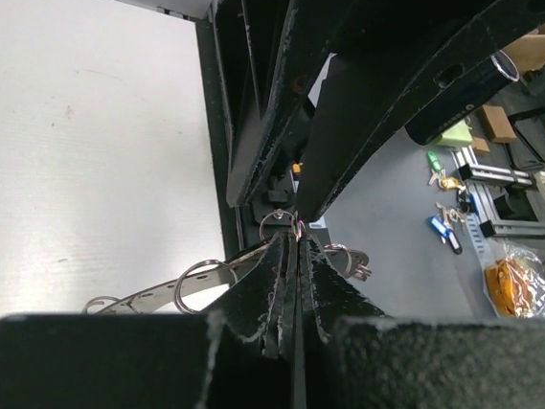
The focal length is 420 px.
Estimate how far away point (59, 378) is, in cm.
3.0
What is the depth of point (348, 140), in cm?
15.9
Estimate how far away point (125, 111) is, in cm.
51.0
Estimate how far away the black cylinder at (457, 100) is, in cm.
72.0
